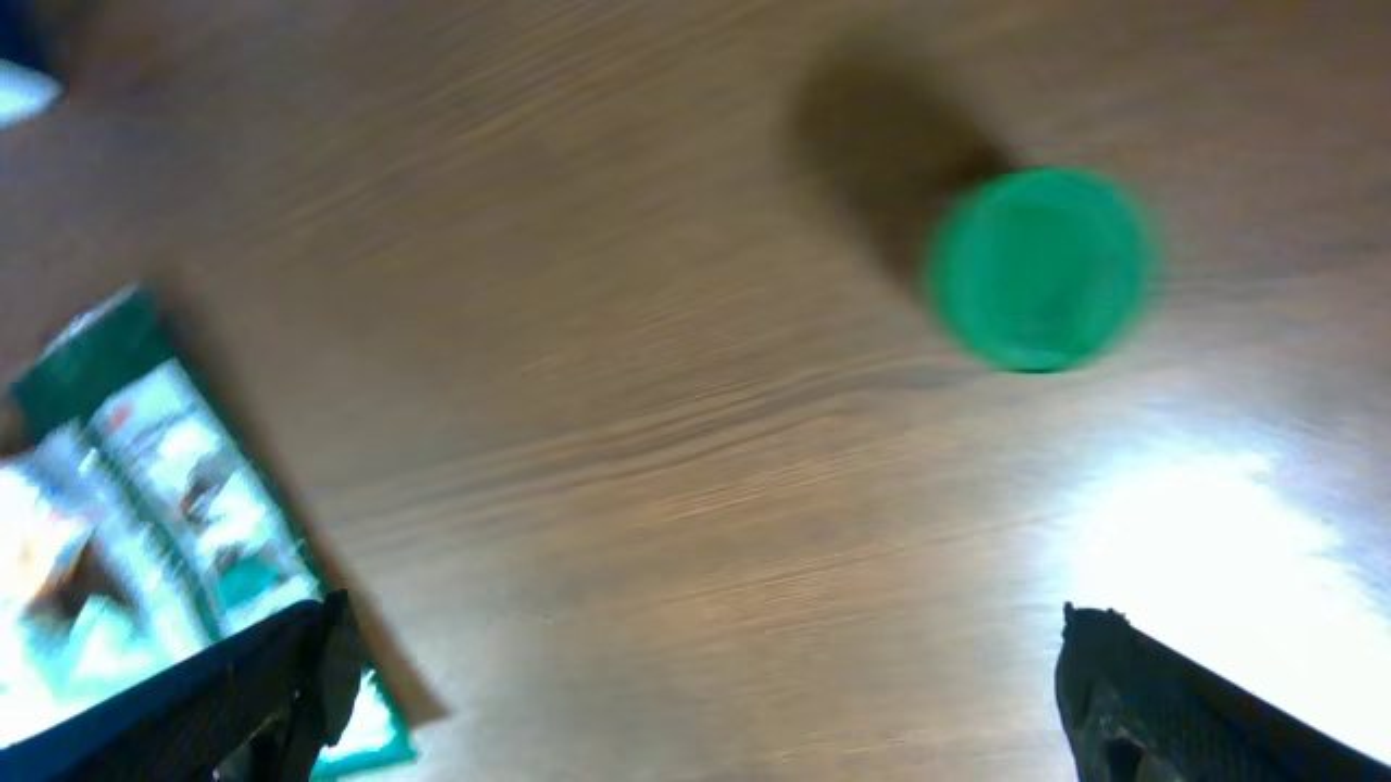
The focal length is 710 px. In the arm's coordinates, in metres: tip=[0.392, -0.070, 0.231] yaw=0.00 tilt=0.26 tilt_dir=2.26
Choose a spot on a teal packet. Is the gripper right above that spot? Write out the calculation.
Teal packet: at (114, 387)
Where the gripper would land: (778, 347)
Offset right in the image ≈ -0.356 m
Offset up in the image ≈ -0.033 m
Image right, in the arm's axes = (cos(yaw), sin(yaw)) = (cos(0.00), sin(0.00)) = (1.000, 0.000)
Image up, in the arm's axes = (-sin(yaw), cos(yaw)) = (0.000, 1.000)
Move = offset right × image right + offset up × image up = -0.356 × (1.000, 0.000) + (-0.033) × (0.000, 1.000) = (-0.356, -0.033) m
Goal = tip + move = (0.392, -0.070) + (-0.356, -0.033) = (0.036, -0.103) m
Distance to move = √((-0.356)² + (-0.033)²) = 0.358 m
Lined up (within 0.02 m)? 0.358 ≥ 0.02, so no
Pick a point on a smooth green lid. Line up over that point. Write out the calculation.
Smooth green lid: at (1039, 257)
Where the gripper would land: (778, 347)
Offset right in the image ≈ 0.085 m
Offset up in the image ≈ 0.046 m
Image right, in the arm's axes = (cos(yaw), sin(yaw)) = (cos(0.00), sin(0.00)) = (1.000, 0.000)
Image up, in the arm's axes = (-sin(yaw), cos(yaw)) = (0.000, 1.000)
Move = offset right × image right + offset up × image up = 0.085 × (1.000, 0.000) + 0.046 × (0.000, 1.000) = (0.085, 0.046) m
Goal = tip + move = (0.392, -0.070) + (0.085, 0.046) = (0.477, -0.024) m
Distance to move = √(0.085² + 0.046²) = 0.097 m
Lined up before the move (within 0.02 m)? 0.097 ≥ 0.02, so no
